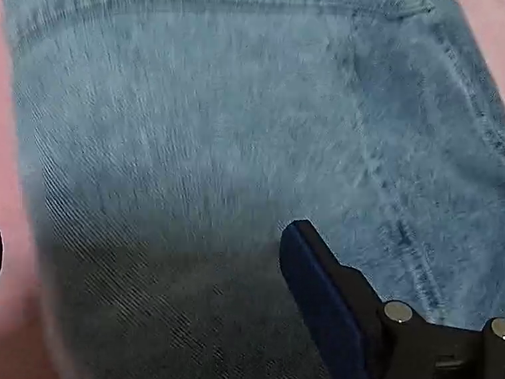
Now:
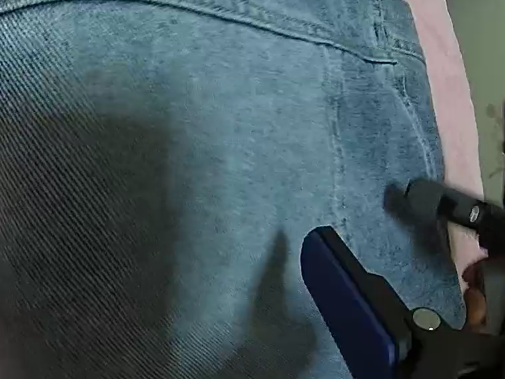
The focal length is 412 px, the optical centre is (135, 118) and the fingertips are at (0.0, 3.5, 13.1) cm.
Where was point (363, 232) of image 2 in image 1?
[409, 181]
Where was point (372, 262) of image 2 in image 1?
[425, 211]
